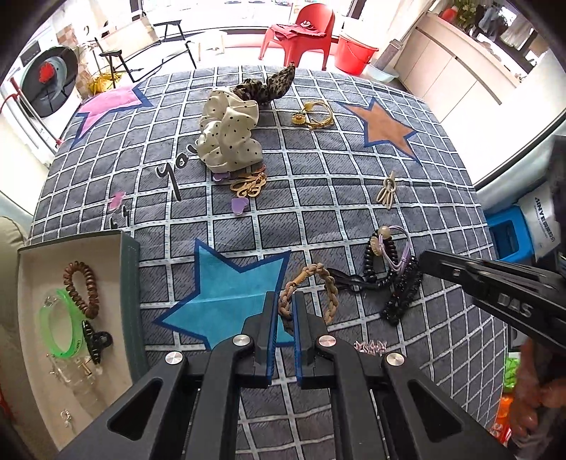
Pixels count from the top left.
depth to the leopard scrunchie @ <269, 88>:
22 centimeters
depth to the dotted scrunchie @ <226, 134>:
18 centimeters
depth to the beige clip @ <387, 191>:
24 centimeters
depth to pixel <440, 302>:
21 centimeters
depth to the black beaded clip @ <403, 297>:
20 centimeters
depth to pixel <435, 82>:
101 centimeters
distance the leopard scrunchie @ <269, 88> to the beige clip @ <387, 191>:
19 centimeters
